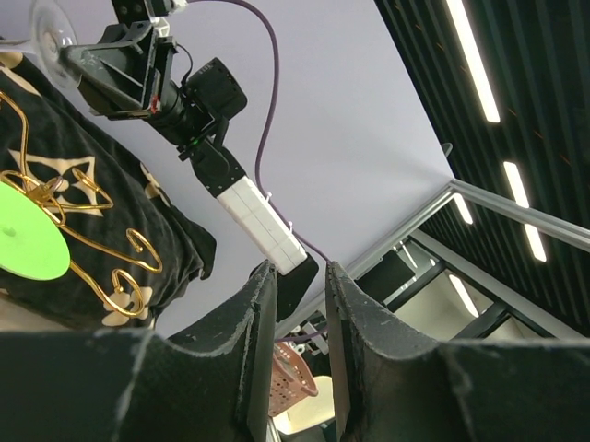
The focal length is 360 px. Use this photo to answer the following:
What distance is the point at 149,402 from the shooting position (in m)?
0.033

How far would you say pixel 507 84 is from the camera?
2203 mm

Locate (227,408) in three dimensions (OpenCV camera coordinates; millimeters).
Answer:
(-12, 31, 59)

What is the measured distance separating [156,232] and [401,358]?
0.706 metres

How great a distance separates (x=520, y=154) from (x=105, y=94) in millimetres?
2856

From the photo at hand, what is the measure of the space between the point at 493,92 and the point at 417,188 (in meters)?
1.784

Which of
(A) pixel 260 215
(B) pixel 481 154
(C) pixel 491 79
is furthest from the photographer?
(B) pixel 481 154

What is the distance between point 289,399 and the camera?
115.3cm

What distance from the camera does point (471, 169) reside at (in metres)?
3.251

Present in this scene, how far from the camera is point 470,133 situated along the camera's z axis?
287.2 centimetres

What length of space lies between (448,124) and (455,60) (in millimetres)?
695

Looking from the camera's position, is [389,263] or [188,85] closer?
[188,85]

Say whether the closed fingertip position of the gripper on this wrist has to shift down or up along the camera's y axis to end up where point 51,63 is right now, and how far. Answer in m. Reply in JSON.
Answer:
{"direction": "up", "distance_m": 0.145}

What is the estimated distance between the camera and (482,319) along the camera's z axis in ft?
13.696

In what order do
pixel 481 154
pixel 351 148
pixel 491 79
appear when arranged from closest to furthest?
pixel 351 148
pixel 491 79
pixel 481 154

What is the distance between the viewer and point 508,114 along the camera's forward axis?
2.396 metres

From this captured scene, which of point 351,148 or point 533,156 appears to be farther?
point 533,156

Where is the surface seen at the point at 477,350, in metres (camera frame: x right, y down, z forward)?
(0.016, 0.012, 0.033)

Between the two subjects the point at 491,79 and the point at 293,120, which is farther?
the point at 491,79

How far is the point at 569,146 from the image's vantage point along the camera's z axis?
214.0 cm

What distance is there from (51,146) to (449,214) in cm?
436.9

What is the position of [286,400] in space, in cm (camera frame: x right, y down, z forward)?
(-4.3, 57.4, 115.2)

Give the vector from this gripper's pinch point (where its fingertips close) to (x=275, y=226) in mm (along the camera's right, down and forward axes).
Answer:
(-38, -11, 401)

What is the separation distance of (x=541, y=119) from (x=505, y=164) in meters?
0.608

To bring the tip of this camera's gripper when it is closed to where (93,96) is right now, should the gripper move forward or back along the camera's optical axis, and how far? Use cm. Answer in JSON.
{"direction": "forward", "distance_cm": 19.4}

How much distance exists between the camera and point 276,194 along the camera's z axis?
0.898 metres

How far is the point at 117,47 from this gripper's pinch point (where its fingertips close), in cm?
32.2
